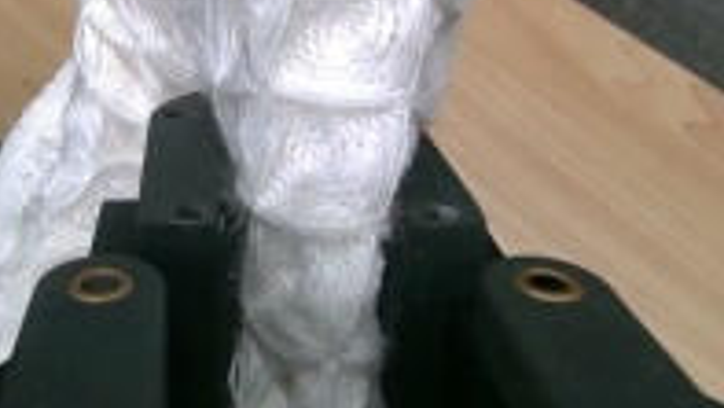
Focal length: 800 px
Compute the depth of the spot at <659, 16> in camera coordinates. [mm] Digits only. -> 1180
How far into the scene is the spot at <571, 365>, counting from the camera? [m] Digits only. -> 0.066
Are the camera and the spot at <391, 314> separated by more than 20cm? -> No.
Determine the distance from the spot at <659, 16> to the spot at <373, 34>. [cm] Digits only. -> 120.2
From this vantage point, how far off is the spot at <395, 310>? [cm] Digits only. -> 8.2
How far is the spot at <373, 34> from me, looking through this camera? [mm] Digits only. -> 76
